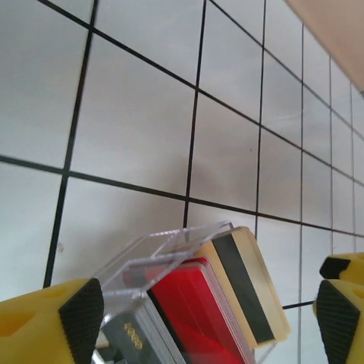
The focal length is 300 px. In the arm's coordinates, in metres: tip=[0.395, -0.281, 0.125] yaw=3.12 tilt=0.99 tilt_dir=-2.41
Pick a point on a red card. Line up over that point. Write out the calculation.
Red card: pixel (199, 311)
Spot straight below the gripper: (58, 263)
Error right in the image: about 0.059 m
Error up in the image: about -0.028 m
Image right, in the arm's axes = (cos(yaw), sin(yaw)) = (cos(3.12), sin(3.12)) = (-1.000, 0.022)
Image up, in the arm's axes = (-sin(yaw), cos(yaw)) = (-0.022, -1.000)
Move = error right * image right + error up * image up = 0.059 * (-1.000, 0.022) + (-0.028) * (-0.022, -1.000) = (-0.058, 0.029) m
New position = tip + move = (0.395, -0.281) + (-0.058, 0.029) = (0.337, -0.252) m
Length of the move = sqrt((-0.058)^2 + 0.029^2) = 0.065 m
Lined up before the move (within 0.02 m)? 0.065 >= 0.02, so no
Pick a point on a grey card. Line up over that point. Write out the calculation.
Grey card: pixel (133, 337)
Spot straight below the gripper: (58, 263)
Error right in the image: about 0.018 m
Error up in the image: about -0.034 m
Image right, in the arm's axes = (cos(yaw), sin(yaw)) = (cos(3.12), sin(3.12)) = (-1.000, 0.022)
Image up, in the arm's axes = (-sin(yaw), cos(yaw)) = (-0.022, -1.000)
Move = error right * image right + error up * image up = 0.018 * (-1.000, 0.022) + (-0.034) * (-0.022, -1.000) = (-0.017, 0.034) m
New position = tip + move = (0.395, -0.281) + (-0.017, 0.034) = (0.378, -0.247) m
Length of the move = sqrt((-0.017)^2 + 0.034^2) = 0.038 m
Lined up before the move (within 0.02 m)? 0.038 >= 0.02, so no
